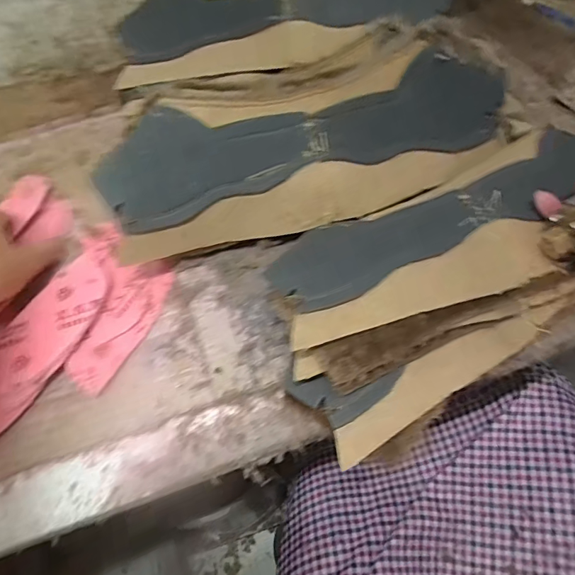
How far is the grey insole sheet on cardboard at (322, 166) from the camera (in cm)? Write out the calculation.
Edges: (93, 179), (502, 103)
True size ≈ 34.9 cm
Apparent size = √((502 - 93)² + (179 - 103)²) = 416 px
Focal length ≈ 440 px
Distance = focal length · true size / apparent size = 440 · 34.9 / 416 = 36.9 cm
